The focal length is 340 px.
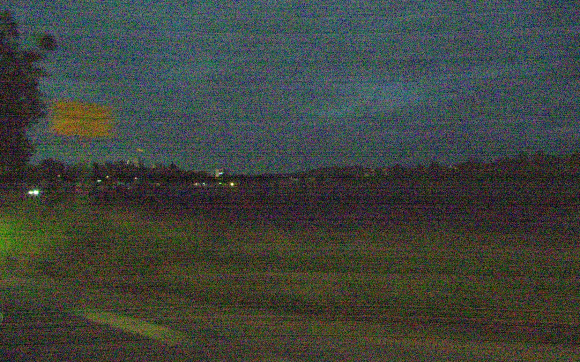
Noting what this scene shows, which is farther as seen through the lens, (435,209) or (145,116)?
(435,209)

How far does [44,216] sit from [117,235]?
2.80 meters

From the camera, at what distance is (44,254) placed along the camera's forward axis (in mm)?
5958

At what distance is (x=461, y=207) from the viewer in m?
21.9

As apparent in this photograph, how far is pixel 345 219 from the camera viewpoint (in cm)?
1842

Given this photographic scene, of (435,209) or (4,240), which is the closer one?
(4,240)

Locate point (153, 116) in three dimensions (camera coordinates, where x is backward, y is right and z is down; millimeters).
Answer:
(-7162, -2789, -1271)

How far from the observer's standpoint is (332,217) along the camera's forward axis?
20144 millimetres

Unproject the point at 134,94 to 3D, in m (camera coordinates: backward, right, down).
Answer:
(-6.94, -3.06, -1.64)

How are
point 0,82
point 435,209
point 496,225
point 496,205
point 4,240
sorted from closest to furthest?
1. point 4,240
2. point 496,225
3. point 0,82
4. point 435,209
5. point 496,205

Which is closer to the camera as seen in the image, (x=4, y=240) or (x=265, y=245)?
(x=4, y=240)

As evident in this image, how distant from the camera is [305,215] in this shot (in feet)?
72.7

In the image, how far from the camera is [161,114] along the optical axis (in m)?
7.20

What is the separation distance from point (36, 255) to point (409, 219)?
1513 centimetres

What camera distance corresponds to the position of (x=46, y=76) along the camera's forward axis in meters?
6.17

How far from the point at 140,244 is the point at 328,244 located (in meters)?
7.00

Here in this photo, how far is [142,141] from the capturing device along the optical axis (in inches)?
283

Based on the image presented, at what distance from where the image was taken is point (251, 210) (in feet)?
88.8

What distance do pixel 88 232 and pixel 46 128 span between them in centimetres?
204

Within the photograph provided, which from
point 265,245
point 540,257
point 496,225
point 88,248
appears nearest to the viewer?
point 88,248

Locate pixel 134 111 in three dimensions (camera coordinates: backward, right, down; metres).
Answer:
(-6.97, -3.07, -1.34)

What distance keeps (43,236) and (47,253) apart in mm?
515

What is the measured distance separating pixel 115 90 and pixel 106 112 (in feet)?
1.52
